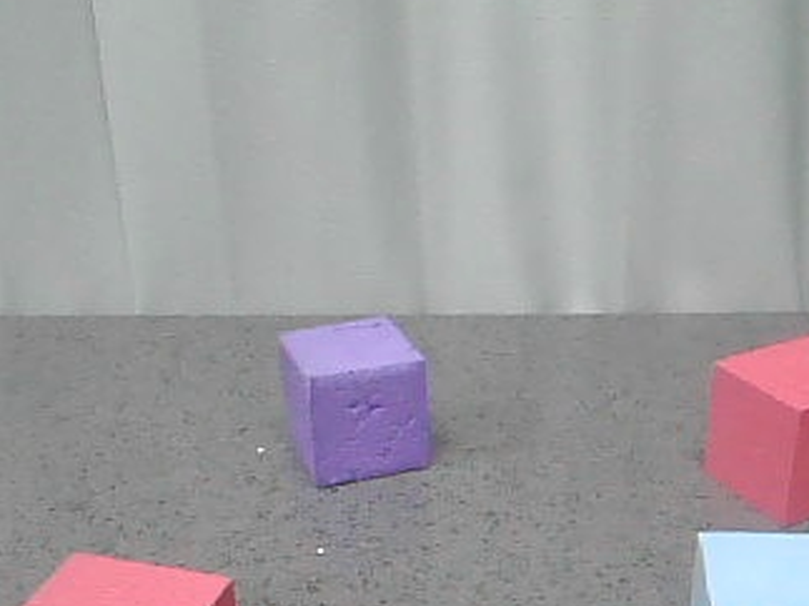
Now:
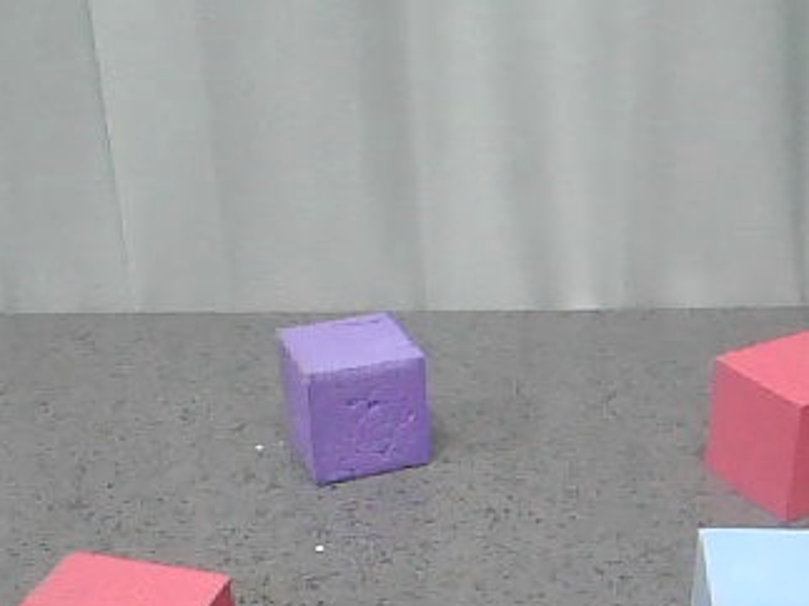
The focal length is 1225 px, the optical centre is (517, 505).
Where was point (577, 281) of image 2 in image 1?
[578, 286]
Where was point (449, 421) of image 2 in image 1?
[451, 425]
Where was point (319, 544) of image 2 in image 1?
[320, 547]
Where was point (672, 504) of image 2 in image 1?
[672, 508]
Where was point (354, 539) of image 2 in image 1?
[355, 542]
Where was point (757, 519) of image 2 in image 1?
[756, 523]
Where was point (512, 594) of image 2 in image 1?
[512, 597]
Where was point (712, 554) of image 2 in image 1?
[711, 558]
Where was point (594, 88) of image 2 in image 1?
[596, 94]
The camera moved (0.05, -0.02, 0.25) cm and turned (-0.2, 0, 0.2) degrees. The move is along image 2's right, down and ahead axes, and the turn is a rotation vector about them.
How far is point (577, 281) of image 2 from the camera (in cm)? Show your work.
Same point in image 1: (578, 286)
Lens distortion: small
Corrected for the turn = (578, 286) rotated by (0.2, 0, -0.2) degrees = (577, 281)
Disparity in x = 577 - 577 = 0 px, too small to triangulate
Depth ≈ 78.7 cm
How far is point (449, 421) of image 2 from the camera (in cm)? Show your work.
Same point in image 1: (451, 425)
Lens distortion: small
Corrected for the turn = (451, 425) rotated by (0.2, 0, -0.2) degrees = (451, 421)
Disparity in x = 451 - 449 = 2 px, too small to triangulate
Depth ≈ 65.7 cm
